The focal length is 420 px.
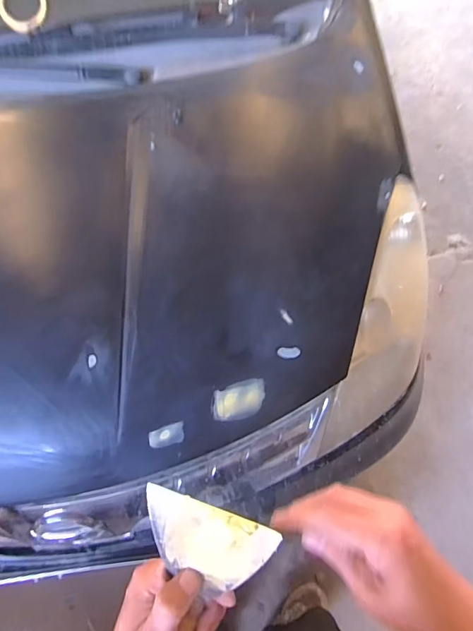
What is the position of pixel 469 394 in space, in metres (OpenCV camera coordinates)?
(0.860, 0.294, 1.564)

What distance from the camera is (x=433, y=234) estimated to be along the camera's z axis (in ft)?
6.45

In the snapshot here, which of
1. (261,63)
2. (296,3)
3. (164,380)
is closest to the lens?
(164,380)

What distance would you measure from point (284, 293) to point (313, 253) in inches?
3.42

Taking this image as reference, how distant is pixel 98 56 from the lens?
88.5cm

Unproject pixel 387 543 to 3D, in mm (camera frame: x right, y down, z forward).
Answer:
(103, 156, 290)

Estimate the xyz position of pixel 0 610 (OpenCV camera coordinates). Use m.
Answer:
(-0.734, 0.916, 1.315)

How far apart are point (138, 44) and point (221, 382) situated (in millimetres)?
728

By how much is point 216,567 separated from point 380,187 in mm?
667

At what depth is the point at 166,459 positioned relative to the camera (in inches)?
25.79

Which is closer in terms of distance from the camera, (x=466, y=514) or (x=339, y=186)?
(x=339, y=186)

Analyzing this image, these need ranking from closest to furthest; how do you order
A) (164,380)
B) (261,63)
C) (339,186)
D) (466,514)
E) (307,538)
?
(307,538) → (164,380) → (339,186) → (261,63) → (466,514)

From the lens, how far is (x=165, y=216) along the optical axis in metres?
0.69

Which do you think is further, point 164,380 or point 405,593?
point 164,380

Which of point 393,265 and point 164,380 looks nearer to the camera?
point 164,380

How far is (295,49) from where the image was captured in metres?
0.84

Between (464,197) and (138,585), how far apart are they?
2.25m

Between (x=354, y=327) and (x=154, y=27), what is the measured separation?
0.75 meters

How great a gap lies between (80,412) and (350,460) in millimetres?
559

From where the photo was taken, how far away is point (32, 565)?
0.85 meters

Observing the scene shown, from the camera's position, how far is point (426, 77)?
2.42 metres

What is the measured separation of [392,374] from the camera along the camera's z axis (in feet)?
2.74

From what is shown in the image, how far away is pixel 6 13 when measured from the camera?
0.88 metres
